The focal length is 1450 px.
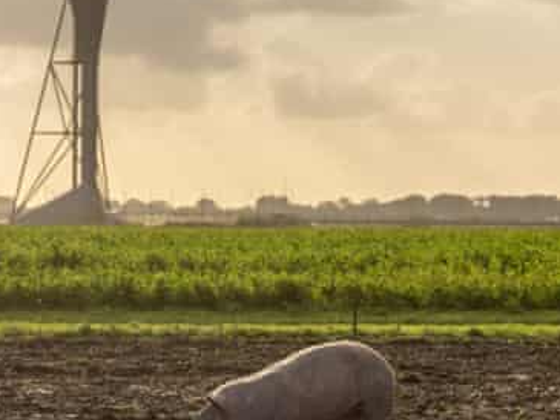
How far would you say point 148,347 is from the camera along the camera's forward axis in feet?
95.3

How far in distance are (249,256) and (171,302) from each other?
10.9 metres

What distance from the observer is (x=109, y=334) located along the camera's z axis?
32.2 meters

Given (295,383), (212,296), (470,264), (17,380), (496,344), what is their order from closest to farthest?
(295,383)
(17,380)
(496,344)
(212,296)
(470,264)

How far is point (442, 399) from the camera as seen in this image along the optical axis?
20929 mm

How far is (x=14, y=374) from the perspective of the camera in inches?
958

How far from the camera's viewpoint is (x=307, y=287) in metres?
41.2

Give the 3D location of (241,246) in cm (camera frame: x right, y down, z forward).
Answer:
(-157, 148, 5938)

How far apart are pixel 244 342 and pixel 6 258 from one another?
2249 centimetres

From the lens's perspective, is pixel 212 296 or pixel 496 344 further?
pixel 212 296

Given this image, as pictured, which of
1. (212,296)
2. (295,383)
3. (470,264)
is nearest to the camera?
(295,383)

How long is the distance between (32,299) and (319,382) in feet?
90.0

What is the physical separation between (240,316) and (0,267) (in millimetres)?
11353

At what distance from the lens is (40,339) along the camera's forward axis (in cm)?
3105

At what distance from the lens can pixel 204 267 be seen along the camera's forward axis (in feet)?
161

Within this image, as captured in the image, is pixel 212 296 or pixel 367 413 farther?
pixel 212 296

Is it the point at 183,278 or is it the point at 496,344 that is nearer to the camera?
the point at 496,344

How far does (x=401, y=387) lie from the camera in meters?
22.4

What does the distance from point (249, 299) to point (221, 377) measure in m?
17.3

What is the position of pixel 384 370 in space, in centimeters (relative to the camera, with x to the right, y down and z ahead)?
(107, 164, 1480)

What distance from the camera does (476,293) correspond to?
41.3m

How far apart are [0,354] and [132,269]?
20.8m

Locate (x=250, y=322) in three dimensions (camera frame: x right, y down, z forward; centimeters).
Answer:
(-75, 289, 3695)
